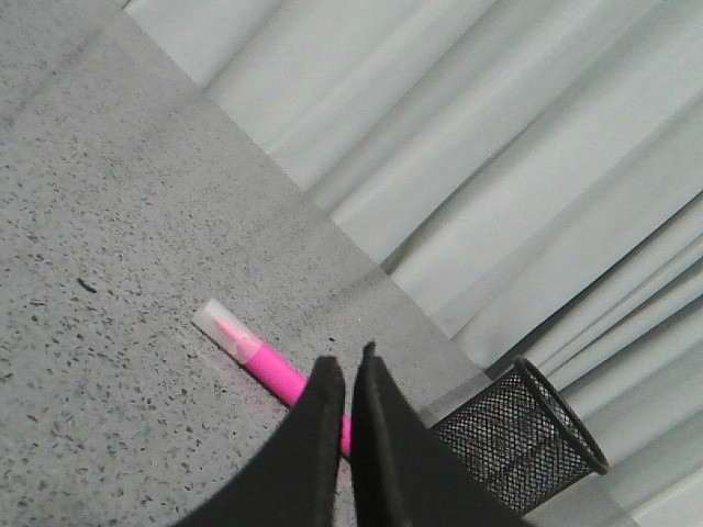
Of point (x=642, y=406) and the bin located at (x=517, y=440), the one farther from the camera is point (x=642, y=406).
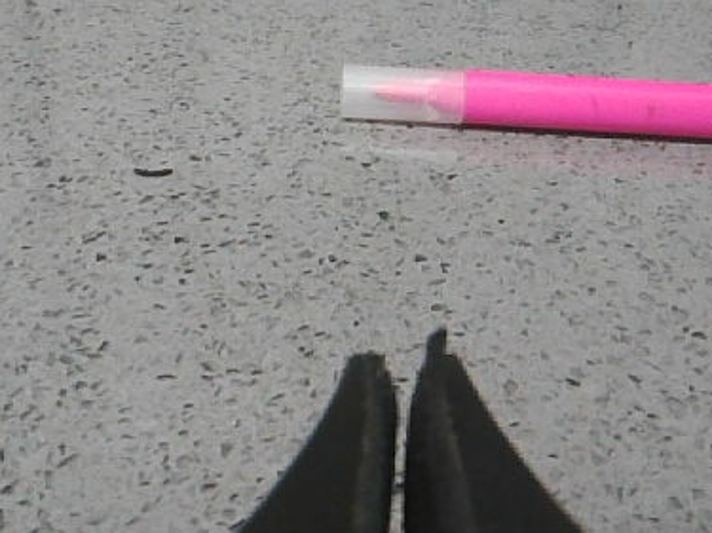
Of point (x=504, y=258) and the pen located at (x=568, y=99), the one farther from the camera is the pen located at (x=568, y=99).
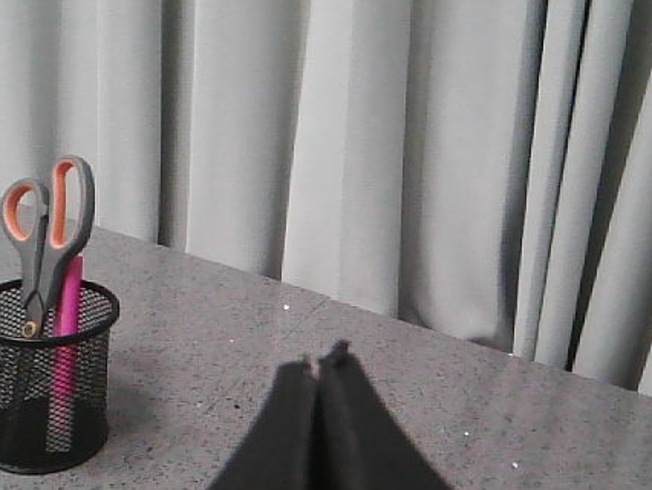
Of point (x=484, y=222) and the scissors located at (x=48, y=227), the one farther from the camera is point (x=484, y=222).
